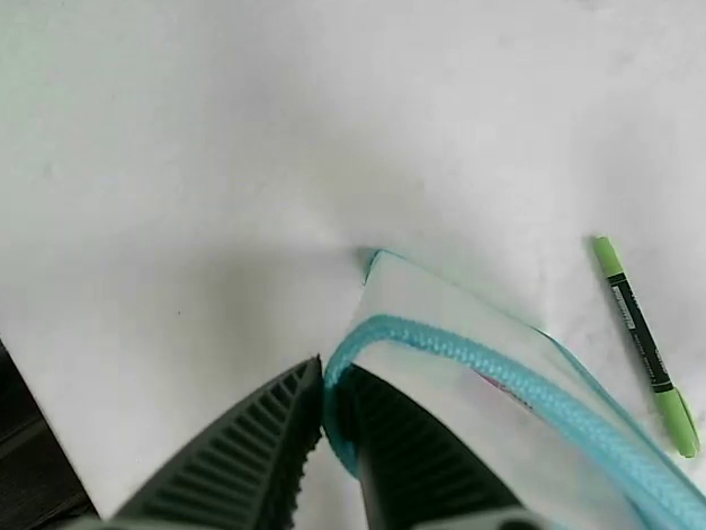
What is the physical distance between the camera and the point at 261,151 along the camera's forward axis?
31.6cm

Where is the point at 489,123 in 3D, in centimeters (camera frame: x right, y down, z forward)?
(8.8, -9.2, 33.0)

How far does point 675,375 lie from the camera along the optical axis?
0.304 m

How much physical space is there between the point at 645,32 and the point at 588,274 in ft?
0.564

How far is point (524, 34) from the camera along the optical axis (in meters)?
0.340

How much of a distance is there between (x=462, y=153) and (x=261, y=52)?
14.4cm

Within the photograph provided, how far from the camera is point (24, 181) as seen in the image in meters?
0.308

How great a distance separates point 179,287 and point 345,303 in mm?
99

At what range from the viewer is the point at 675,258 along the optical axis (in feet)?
1.051

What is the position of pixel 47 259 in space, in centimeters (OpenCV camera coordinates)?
(-18.1, -0.3, 30.3)

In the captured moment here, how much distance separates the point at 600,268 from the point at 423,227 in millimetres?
111

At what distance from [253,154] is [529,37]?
0.650 ft

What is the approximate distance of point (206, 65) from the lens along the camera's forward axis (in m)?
0.326

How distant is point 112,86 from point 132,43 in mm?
32

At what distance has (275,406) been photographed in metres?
0.113

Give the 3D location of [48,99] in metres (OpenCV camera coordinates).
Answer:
(-0.188, -0.102, 0.316)

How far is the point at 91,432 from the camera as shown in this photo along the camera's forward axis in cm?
29.1

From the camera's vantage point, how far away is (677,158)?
331 millimetres
